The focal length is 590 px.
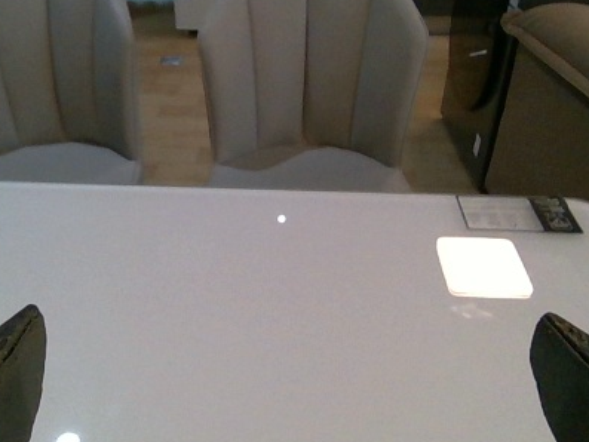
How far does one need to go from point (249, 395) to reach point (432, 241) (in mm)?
315

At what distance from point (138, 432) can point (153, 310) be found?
14.9cm

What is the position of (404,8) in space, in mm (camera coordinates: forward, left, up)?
(1184, -217, 425)

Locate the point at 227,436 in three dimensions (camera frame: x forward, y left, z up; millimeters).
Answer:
(489, 56, -177)

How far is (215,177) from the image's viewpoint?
1.357 meters

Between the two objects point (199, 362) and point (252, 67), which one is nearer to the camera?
point (199, 362)

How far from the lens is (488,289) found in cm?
65.9

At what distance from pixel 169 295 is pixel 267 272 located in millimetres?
113

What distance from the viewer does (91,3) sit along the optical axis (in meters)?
1.204

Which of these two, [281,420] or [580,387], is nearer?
[580,387]

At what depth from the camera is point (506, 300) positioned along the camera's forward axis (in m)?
0.649

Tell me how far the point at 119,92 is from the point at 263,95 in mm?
329

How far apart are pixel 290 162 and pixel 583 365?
1.345 metres

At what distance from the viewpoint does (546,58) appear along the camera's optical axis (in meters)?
1.557

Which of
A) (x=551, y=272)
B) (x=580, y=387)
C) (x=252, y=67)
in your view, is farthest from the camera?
(x=252, y=67)

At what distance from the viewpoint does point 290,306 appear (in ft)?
2.048

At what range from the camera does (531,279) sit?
0.676 metres

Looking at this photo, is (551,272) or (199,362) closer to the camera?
(199,362)

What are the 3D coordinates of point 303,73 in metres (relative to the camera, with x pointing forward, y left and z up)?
(1.342, -0.018, 0.337)

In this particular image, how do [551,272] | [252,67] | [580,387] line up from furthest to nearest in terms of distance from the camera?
1. [252,67]
2. [551,272]
3. [580,387]

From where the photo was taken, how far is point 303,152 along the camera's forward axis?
4.821 ft

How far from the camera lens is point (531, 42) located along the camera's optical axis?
164.1 cm

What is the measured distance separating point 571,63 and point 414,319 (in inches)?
43.45
